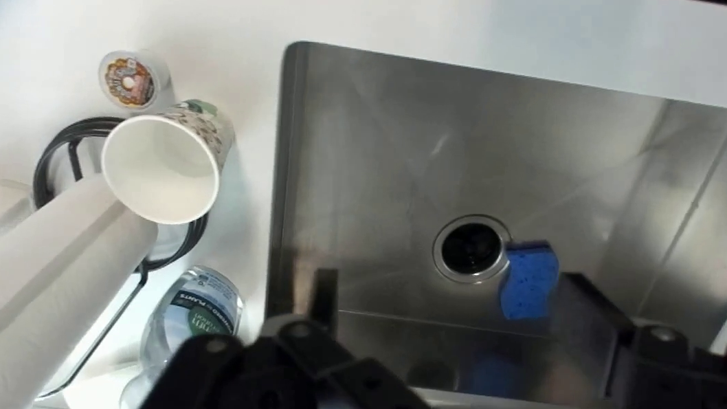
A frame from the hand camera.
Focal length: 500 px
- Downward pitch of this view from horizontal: 65 deg
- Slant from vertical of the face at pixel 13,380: 2 deg
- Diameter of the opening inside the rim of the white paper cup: 8.2 centimeters
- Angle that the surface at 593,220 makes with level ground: 4 deg
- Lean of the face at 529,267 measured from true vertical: 86 deg
